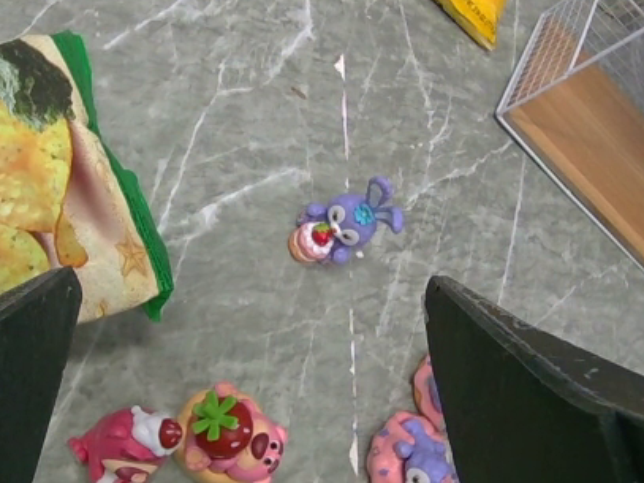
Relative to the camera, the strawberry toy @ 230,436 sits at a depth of 318 mm.
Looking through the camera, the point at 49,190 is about 264 mm away.
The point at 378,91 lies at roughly 527 mm from the camera.
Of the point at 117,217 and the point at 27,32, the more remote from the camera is the point at 27,32.
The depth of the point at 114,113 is 387 mm.
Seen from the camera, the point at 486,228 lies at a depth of 550 mm.
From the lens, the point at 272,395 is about 393 mm away.
